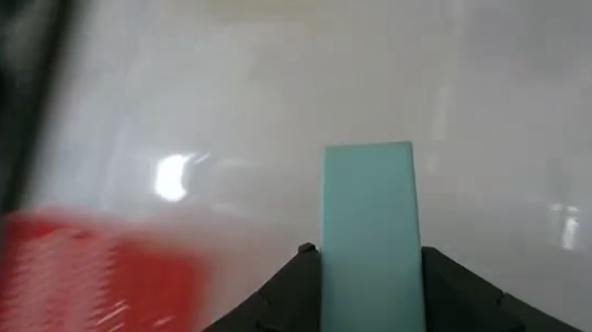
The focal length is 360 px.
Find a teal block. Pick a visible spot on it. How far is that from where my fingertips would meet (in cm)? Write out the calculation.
Where the fingertips would meet: at (370, 262), depth ≈ 11.0 cm
Teal block: at (372, 318), depth ≈ 8.8 cm
Ahead = object depth − fingertip depth = 8.8 − 11.0 = -2.2 cm
Right of the fingertips ≈ -0.1 cm
Down from the fingertips ≈ 1.0 cm
Straight-line distance = √(ahead² + right² + down²) = √((-2.2)² + (-0.1)² + 1.0²) = 2.4 cm
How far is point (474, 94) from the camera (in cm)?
17.9
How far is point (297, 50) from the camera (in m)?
0.224
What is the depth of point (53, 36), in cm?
33.3
